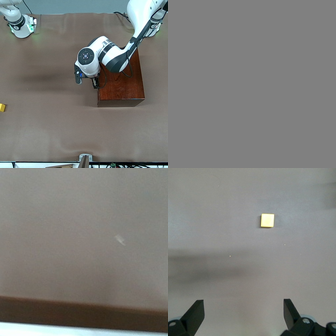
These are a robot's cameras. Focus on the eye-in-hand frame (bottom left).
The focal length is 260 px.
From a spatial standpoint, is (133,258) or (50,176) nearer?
(50,176)

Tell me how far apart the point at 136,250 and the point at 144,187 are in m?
0.073

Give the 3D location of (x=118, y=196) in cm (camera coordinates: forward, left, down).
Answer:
(31.1, -3.9, -6.3)

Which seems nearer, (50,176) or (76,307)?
(50,176)

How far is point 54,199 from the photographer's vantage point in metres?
0.298

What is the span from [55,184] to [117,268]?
0.125 metres

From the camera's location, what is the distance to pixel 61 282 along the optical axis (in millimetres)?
317

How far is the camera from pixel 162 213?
12.82 inches

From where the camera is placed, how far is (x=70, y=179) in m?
0.297

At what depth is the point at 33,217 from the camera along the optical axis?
297mm

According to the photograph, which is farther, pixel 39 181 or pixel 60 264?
pixel 60 264

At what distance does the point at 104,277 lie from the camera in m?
0.327

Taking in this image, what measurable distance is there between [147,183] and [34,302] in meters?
0.191

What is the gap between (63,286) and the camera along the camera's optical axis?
0.319 meters

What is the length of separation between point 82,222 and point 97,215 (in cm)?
2.0

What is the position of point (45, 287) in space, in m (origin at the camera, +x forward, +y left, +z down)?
(0.315, 0.048, 0.044)

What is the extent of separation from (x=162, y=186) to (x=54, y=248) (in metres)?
0.143

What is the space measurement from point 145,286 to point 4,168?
22.1 centimetres

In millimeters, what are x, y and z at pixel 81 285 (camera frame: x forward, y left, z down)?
(323, 4, 41)

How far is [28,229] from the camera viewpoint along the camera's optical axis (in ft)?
0.978

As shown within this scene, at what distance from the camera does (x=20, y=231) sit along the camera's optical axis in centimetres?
29.7
